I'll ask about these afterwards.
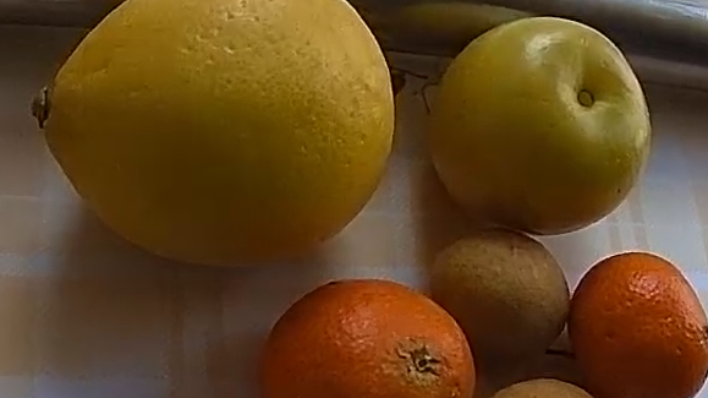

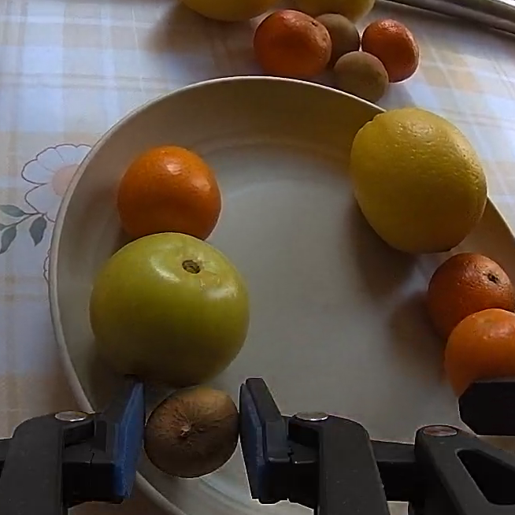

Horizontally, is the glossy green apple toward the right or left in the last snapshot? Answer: Left
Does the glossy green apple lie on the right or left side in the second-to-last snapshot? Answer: Right
